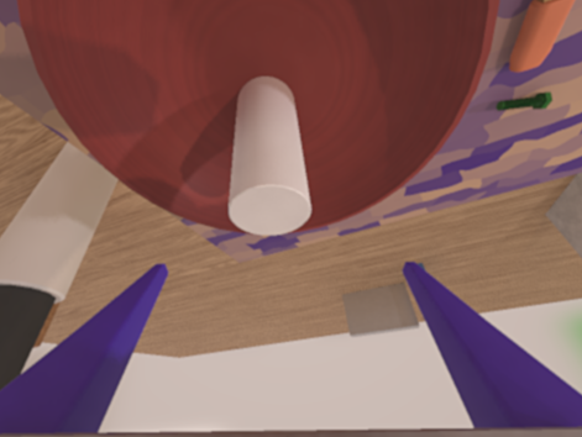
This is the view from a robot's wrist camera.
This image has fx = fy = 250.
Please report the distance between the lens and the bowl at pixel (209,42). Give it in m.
0.120 meters
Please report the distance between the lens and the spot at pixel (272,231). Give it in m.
0.111 meters
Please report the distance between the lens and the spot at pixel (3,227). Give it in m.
1.210 meters
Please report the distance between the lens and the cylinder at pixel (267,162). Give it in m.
0.094 meters
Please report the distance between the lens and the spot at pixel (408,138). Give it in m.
0.142 meters
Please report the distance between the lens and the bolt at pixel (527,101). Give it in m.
0.158 meters
